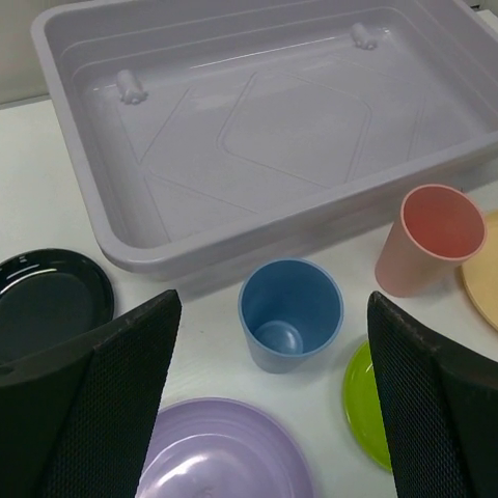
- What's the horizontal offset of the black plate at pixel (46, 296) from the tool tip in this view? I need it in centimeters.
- Left 25.4 centimeters.
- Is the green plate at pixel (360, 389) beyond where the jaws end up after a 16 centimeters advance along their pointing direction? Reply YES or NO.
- NO.
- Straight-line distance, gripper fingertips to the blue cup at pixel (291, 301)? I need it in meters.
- 0.270 meters.
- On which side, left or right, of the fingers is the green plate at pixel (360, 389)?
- Right.
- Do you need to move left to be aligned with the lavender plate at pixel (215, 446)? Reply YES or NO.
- YES.
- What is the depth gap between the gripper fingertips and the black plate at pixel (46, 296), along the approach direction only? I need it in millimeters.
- 155 millimeters.
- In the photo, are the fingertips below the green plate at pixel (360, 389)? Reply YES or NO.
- NO.
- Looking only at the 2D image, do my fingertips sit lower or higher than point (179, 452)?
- Higher.
